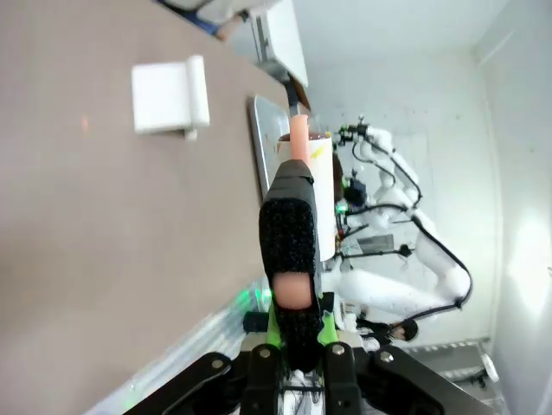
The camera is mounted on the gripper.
### Quick check: how far is the surface at (353,385) from the surface at (366,106)? In inches, please. Just the number.
167.5

### quick q: the surface at (366,106) farther from cam than the surface at (376,399)?
Yes

### closer to camera: the surface at (450,223) or the surface at (101,302)?
surface at (101,302)

